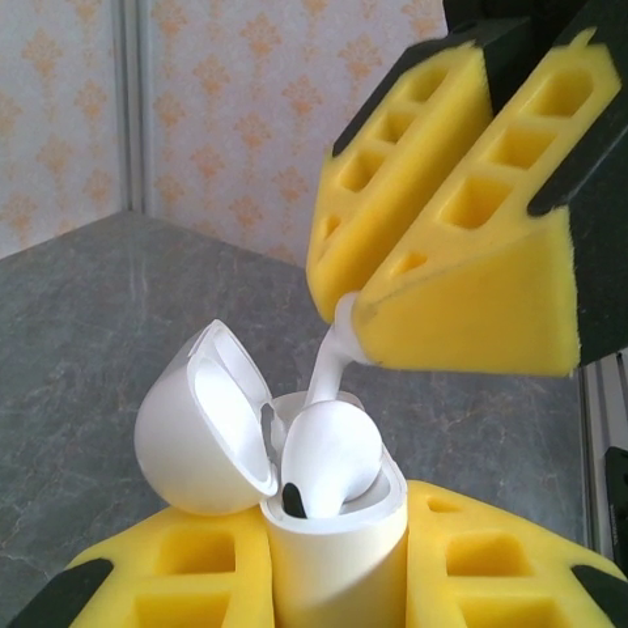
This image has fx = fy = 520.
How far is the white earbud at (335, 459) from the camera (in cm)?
7.8
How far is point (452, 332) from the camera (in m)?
0.090
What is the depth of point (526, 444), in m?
0.508
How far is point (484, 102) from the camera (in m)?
0.112
